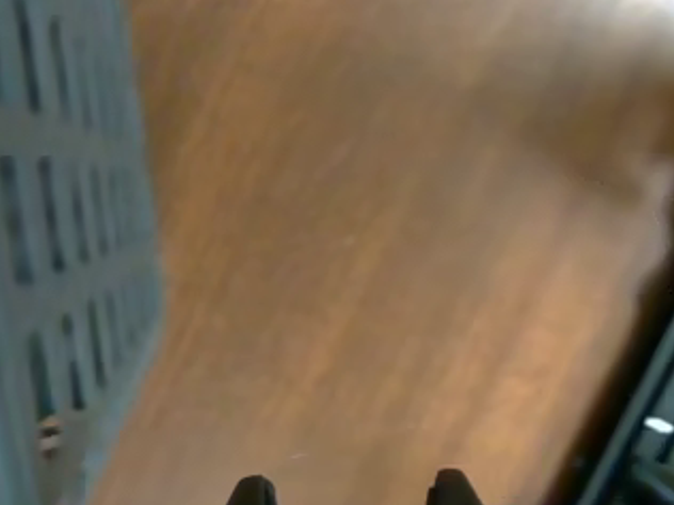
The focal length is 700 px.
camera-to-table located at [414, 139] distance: 14 inches
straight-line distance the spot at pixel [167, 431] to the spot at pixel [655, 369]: 10 inches
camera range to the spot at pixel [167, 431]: 14 inches
